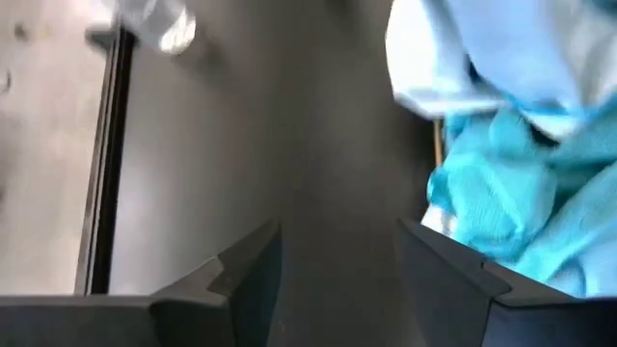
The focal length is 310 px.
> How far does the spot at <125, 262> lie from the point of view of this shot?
501 mm
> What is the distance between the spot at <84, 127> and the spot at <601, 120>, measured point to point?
2108 mm
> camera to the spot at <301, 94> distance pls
461 mm
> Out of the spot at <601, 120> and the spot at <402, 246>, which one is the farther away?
the spot at <601, 120>
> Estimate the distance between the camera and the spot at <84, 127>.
1716 mm
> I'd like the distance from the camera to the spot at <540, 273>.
213 mm
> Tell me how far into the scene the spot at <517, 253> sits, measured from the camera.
223 mm
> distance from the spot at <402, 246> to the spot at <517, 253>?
176 mm
